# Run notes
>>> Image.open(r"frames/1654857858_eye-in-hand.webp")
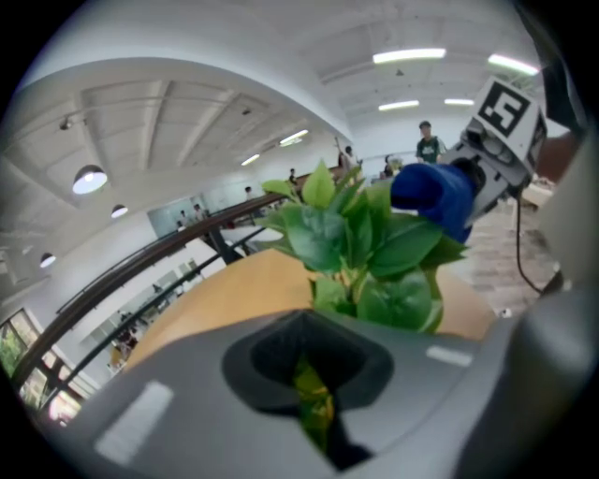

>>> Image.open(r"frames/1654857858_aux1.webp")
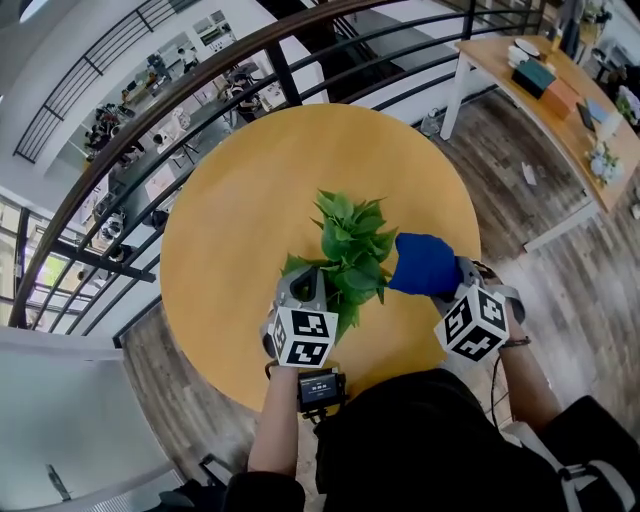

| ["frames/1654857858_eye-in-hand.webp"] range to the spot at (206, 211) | 431 cm. |
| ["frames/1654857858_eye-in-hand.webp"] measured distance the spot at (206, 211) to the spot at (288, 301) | 525 cm. |
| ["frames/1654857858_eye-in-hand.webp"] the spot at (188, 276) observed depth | 65 cm. |
